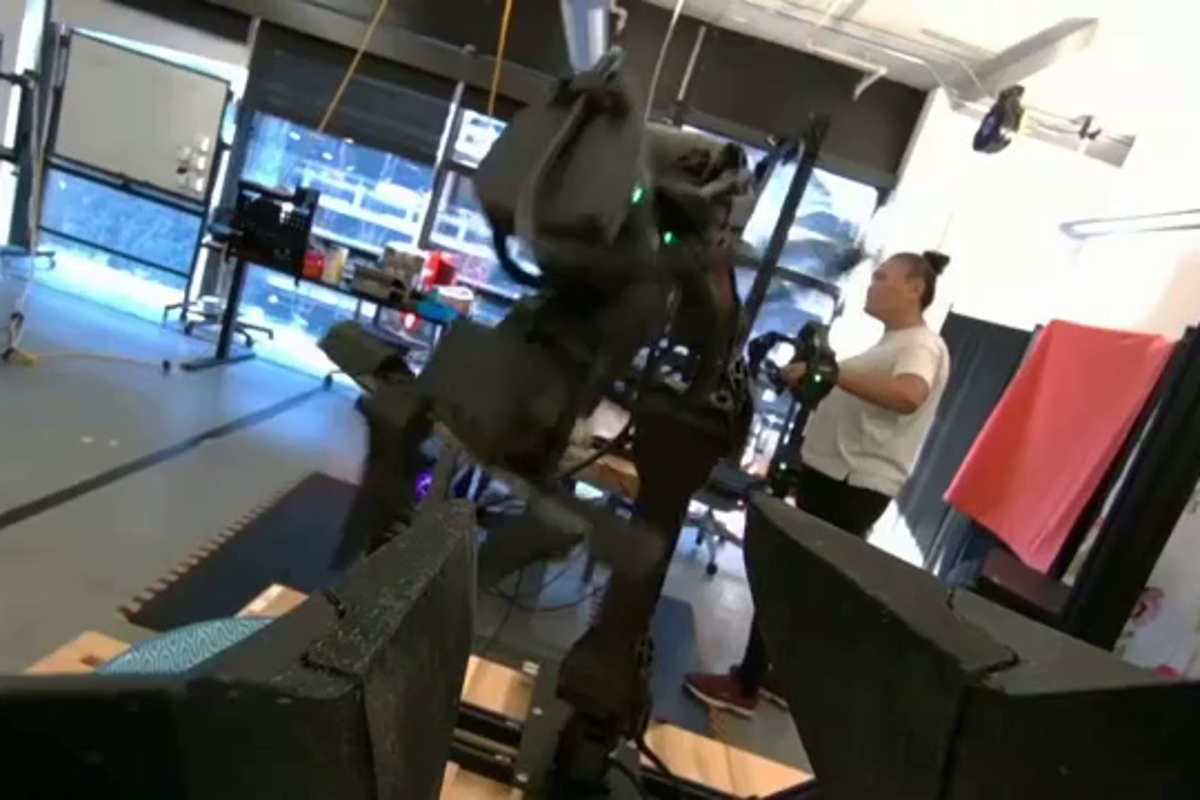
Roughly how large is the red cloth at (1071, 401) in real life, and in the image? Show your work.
Real size ~ 104.4 cm
Opposite edges: (996, 532), (1113, 331)
Apparent size = sqrt((1113 - 996)**2 + (532 - 331)**2) = 233 px
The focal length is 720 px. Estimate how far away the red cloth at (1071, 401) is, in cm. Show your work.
Distance = focal length * real size / apparent size = 720 * 104.4 / 233 = 322.6 cm
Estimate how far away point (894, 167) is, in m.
4.687
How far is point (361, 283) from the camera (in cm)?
455.1
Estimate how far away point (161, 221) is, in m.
4.785
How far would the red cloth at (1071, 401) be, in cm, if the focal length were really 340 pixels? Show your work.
Distance = focal length * real size / apparent size = 340 * 104.4 / 233 = 152.3 cm
